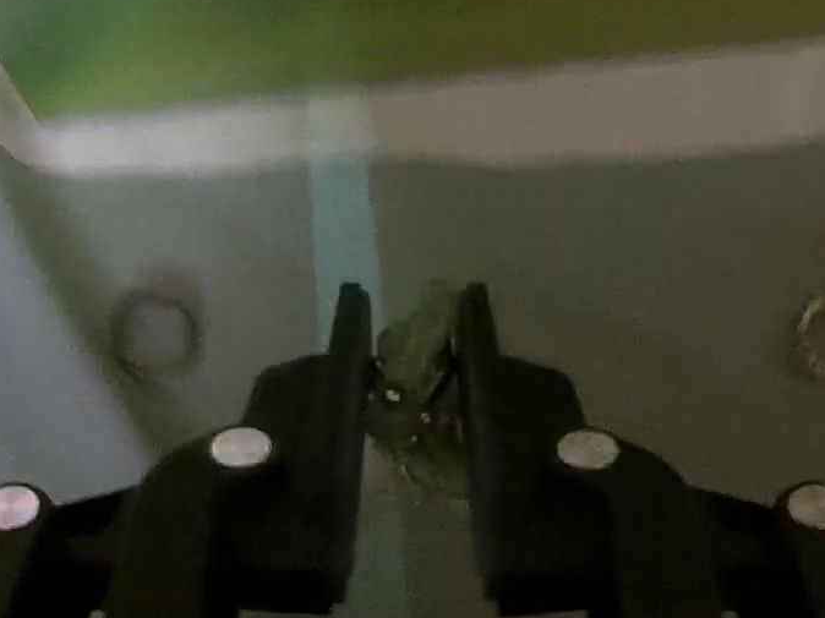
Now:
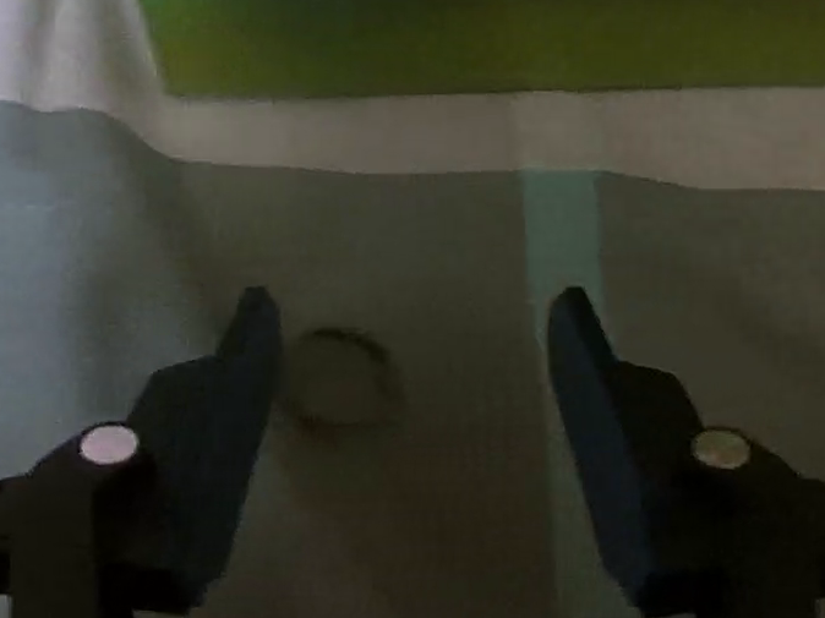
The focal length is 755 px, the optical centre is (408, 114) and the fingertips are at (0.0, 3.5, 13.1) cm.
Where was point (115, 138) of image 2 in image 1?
out of view
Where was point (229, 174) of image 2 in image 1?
[79, 180]
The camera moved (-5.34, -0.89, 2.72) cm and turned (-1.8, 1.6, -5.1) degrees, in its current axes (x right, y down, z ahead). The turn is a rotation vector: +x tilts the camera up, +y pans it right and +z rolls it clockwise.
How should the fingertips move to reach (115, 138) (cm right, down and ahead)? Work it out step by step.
In image 1: out of view, so can't triangulate
Depth ≈ 14.6 cm
Right of the camera ≈ -6.0 cm
Down from the camera ≈ 0.5 cm
From the fingertips = (right, down, depth) − fingertips = (-6.0, 0.5, 14.6) − (0.0, 3.5, 13.1) = (-6.0, -3.0, 1.5) cm
Between the fingers? no
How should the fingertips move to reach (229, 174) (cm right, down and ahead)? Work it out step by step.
In image 1: (79, 180)
Lens distortion: too large to triangulate
Depth ≈ 15.2 cm
Right of the camera = (x − centre x) × depth / focal length = (229 − 408) × 15.2 / 755 = -3.6 cm
Down from the camera = (y − centre y) × depth / focal length = (174 − 114) × 15.2 / 755 = 1.2 cm
From the fingertips = (right, down, depth) − fingertips = (-3.6, 1.2, 15.2) − (0.0, 3.5, 13.1) = (-3.6, -2.3, 2.1) cm
Between the fingers? no
